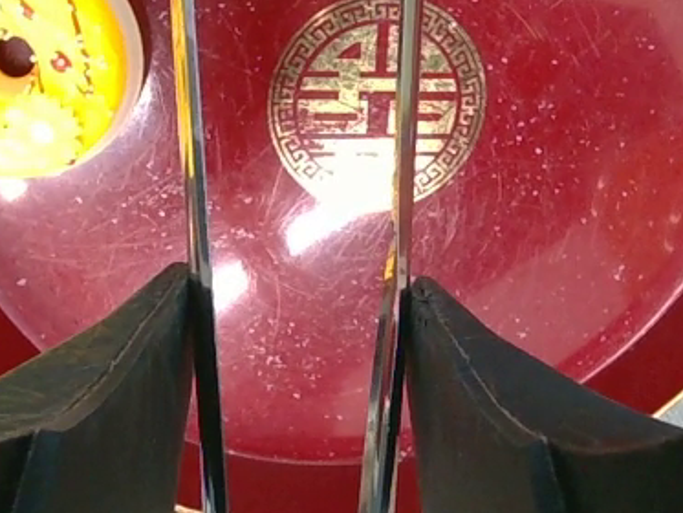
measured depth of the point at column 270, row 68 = 214 millimetres
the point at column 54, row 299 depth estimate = 234 millimetres
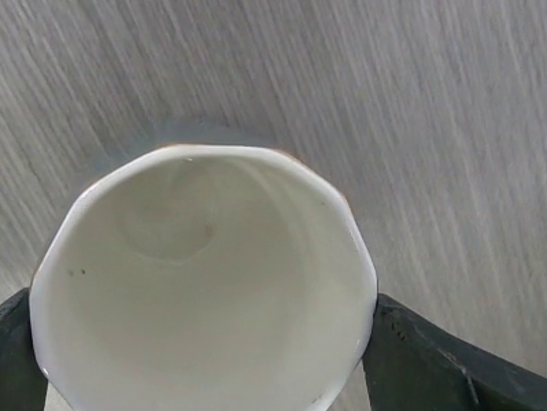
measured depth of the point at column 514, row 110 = 267 millimetres
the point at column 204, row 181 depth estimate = 224 millimetres
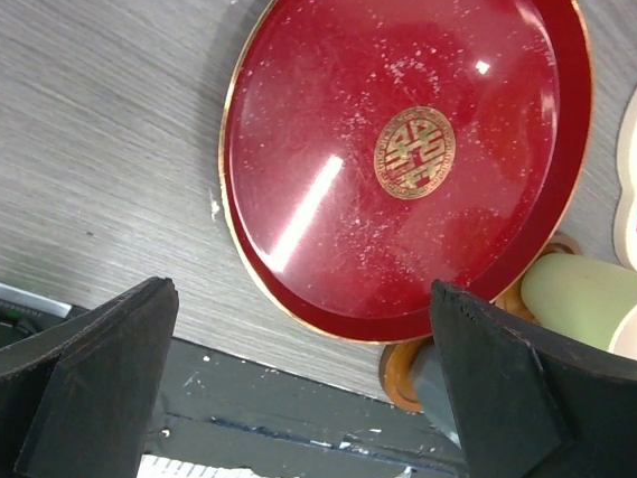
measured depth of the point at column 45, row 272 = 272 millimetres
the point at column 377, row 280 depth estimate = 362 millimetres
